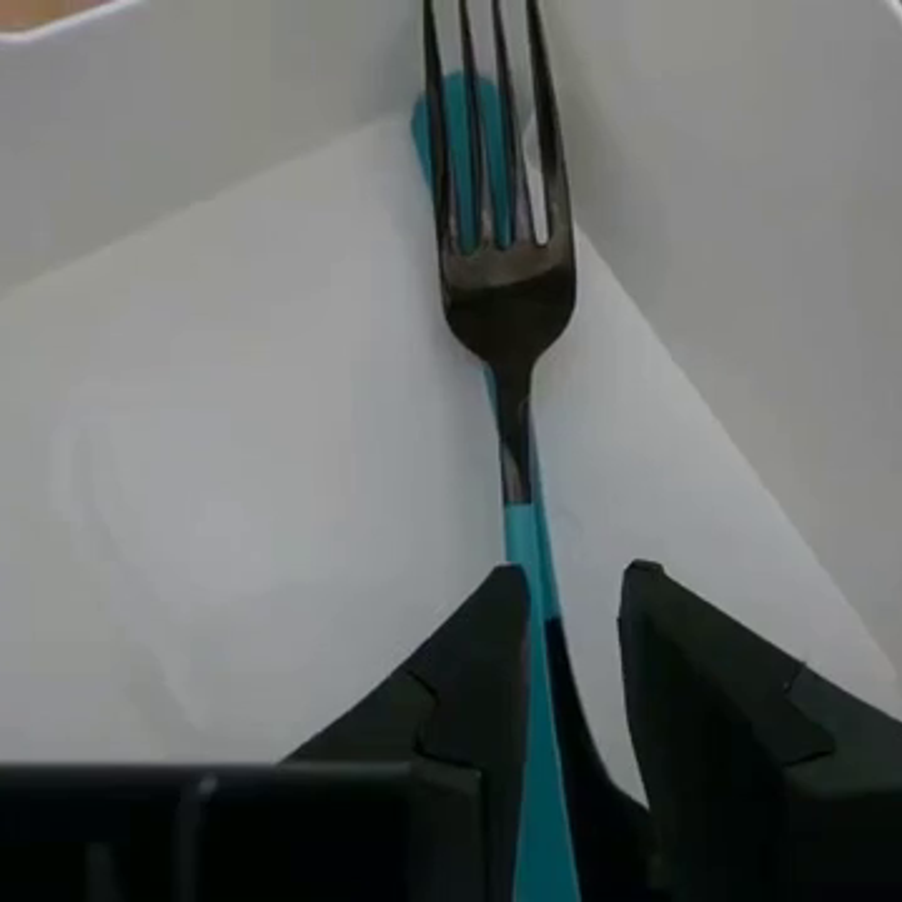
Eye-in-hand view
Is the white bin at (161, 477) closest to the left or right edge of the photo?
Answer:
left
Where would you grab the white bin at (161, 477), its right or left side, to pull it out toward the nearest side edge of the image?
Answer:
left
